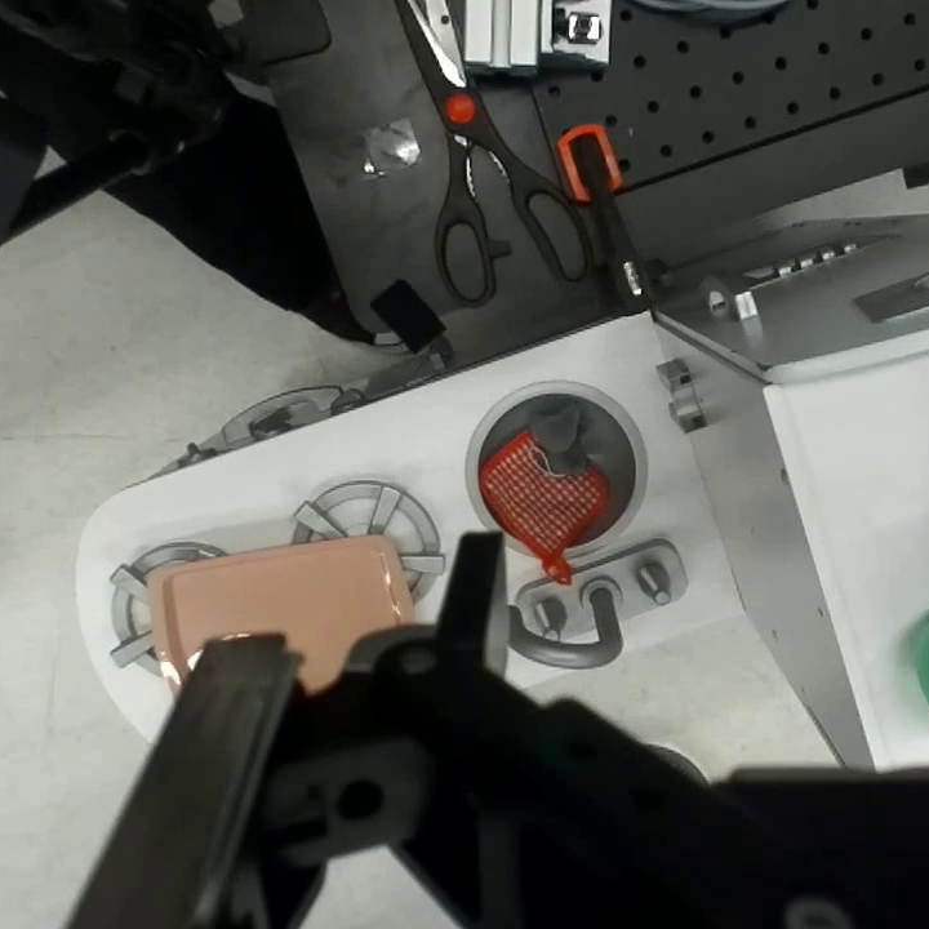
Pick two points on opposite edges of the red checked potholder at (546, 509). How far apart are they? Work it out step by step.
Actual size ~ 11.0 cm
Opposite edges: (480, 473), (585, 530)
Size in the image = sqrt((585 - 480)**2 + (530 - 473)**2) = 119 px
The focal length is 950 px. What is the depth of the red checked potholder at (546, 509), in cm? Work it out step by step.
Depth = focal length * actual size / size in the image = 950 * 11.0 / 119 = 87.8 cm
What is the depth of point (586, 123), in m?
0.547
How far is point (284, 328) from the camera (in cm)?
126.4
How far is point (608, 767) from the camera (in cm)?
8.8
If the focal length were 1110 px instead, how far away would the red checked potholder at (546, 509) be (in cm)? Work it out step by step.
Depth = focal length * actual size / size in the image = 1110 * 11.0 / 119 = 102.6 cm
